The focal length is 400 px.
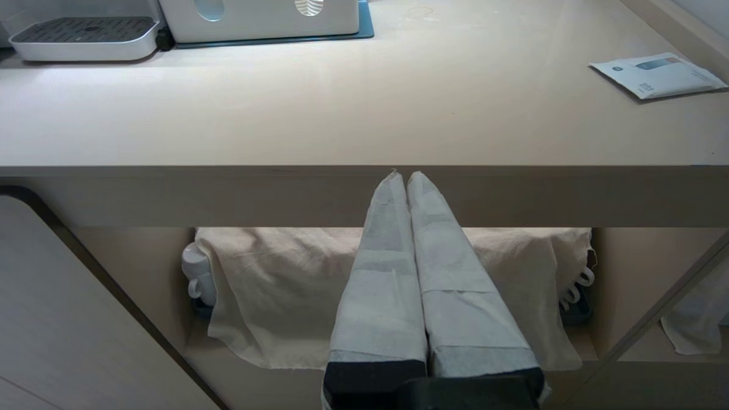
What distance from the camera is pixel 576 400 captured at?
0.886m

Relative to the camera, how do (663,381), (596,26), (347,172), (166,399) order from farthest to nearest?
(166,399) → (663,381) → (596,26) → (347,172)

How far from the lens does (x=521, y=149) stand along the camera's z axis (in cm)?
40.1

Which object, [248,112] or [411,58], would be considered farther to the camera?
[411,58]

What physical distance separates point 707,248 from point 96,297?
833 mm

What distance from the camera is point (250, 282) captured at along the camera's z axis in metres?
0.737

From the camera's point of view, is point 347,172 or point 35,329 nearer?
point 347,172

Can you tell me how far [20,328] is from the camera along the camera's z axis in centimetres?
67.1

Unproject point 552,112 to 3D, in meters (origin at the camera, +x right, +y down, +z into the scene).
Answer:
(0.213, -0.105, 0.447)

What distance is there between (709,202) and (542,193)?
0.186 m

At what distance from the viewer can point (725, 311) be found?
71.8cm

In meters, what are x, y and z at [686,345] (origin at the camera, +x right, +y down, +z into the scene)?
(0.619, 0.271, 0.748)

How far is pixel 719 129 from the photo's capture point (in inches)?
16.39

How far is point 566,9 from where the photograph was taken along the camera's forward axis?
2.160 feet

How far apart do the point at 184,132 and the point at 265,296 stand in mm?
401

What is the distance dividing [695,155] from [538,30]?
0.312 m

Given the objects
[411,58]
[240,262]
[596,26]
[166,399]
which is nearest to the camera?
[411,58]

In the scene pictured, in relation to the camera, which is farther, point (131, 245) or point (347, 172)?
point (131, 245)

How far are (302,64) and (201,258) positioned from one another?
1.302 feet

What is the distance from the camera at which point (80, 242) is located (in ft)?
1.703

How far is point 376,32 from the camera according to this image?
0.610 meters

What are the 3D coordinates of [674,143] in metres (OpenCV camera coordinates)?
(0.319, -0.063, 0.402)

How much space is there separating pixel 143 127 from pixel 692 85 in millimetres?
639
